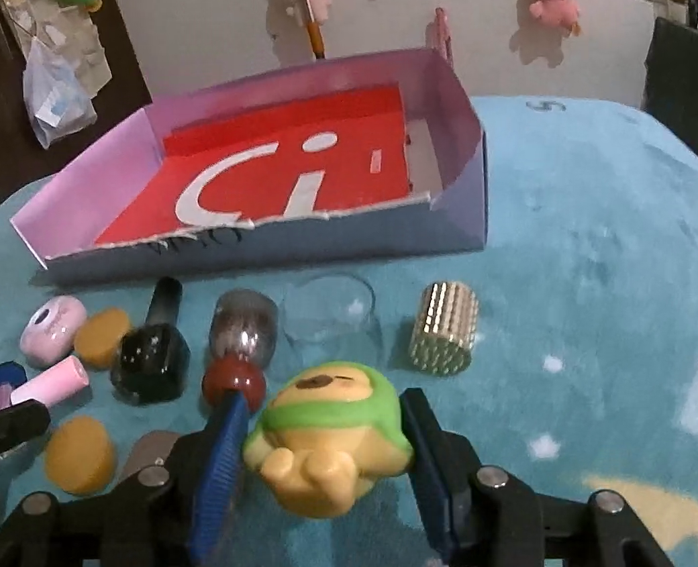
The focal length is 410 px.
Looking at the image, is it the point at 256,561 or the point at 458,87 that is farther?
the point at 458,87

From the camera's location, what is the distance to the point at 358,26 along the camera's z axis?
111.0 cm

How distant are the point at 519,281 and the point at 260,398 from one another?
13.3 cm

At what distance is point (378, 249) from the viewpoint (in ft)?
0.701

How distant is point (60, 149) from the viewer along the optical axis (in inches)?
35.74

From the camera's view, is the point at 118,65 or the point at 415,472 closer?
the point at 415,472

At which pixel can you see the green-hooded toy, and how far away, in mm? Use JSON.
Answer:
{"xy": [329, 440], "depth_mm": 91}

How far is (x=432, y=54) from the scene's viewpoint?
0.324 m

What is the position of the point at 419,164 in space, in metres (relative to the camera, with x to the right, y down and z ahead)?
(0.053, -0.088, 0.294)

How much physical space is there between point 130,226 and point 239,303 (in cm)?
20.0

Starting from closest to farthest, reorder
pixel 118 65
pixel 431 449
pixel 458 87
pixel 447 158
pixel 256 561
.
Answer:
pixel 431 449, pixel 256 561, pixel 458 87, pixel 447 158, pixel 118 65

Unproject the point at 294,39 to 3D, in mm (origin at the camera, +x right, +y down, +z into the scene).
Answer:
(-164, -792, 1160)

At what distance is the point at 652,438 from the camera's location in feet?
0.382

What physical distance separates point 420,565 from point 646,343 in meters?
0.133

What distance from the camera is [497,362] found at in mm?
160

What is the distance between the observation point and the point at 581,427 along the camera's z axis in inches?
5.10

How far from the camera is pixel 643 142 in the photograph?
28.2cm

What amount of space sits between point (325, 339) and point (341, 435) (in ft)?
0.307
